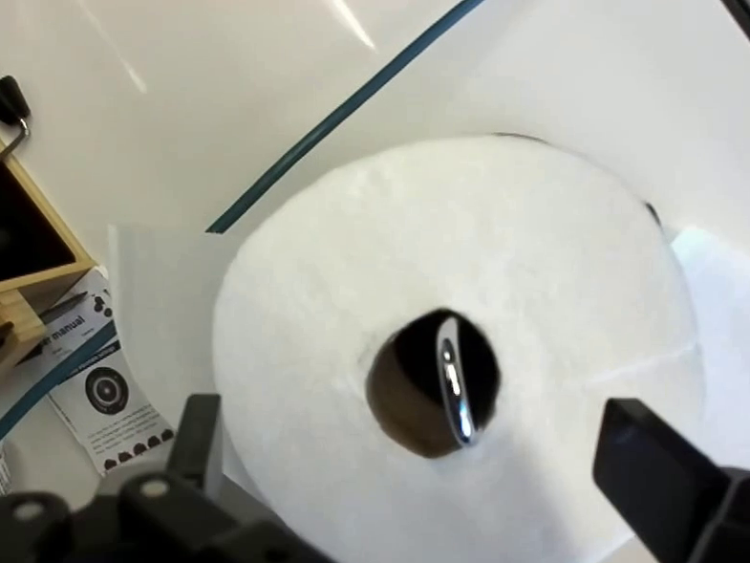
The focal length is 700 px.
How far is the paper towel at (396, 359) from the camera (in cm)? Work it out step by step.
Real size ≈ 14.0 cm
Opposite edges: (214, 367), (695, 346)
Size in pixels = sqrt((695 - 214)^2 + (367 - 346)^2) = 481 px
Depth = focal length * real size / size in pixels = 700 * 14.0 / 481 = 20.4 cm
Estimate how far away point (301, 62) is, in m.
0.517
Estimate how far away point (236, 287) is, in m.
0.223
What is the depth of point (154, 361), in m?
0.305
